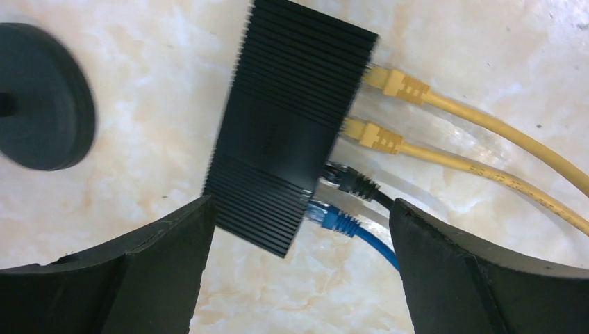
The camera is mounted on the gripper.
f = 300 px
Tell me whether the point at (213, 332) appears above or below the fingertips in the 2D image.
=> Below.
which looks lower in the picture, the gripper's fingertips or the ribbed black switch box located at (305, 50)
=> The gripper's fingertips.
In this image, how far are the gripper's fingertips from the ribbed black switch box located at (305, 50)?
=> Approx. 0.077 metres.
